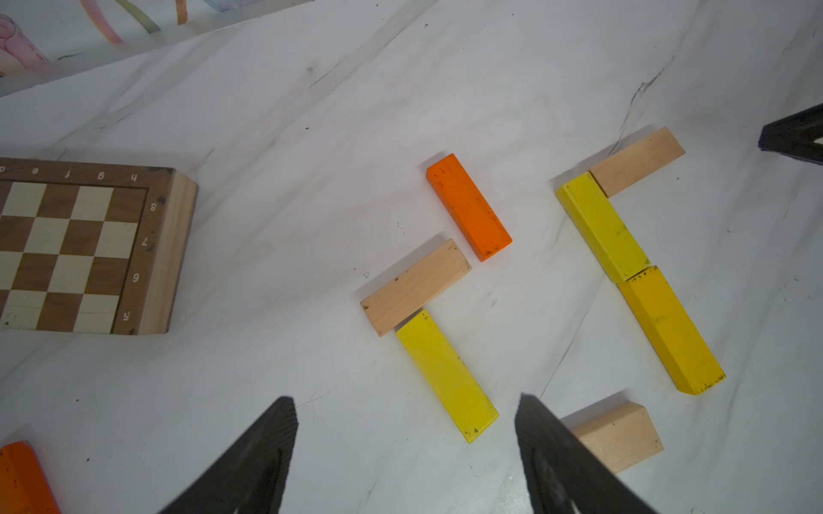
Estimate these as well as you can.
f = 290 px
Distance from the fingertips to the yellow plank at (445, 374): 125 millimetres.
